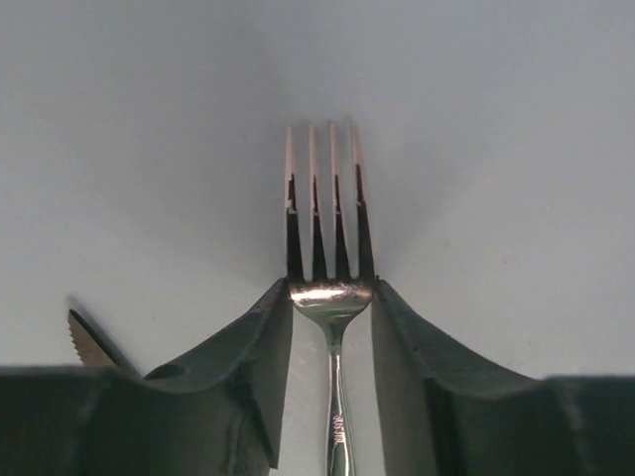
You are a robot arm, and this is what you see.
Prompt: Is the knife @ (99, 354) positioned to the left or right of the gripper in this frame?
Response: left

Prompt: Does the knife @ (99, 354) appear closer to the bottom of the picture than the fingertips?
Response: yes

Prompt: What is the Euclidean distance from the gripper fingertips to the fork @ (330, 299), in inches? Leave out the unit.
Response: 0.4

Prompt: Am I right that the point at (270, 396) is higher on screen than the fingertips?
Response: no

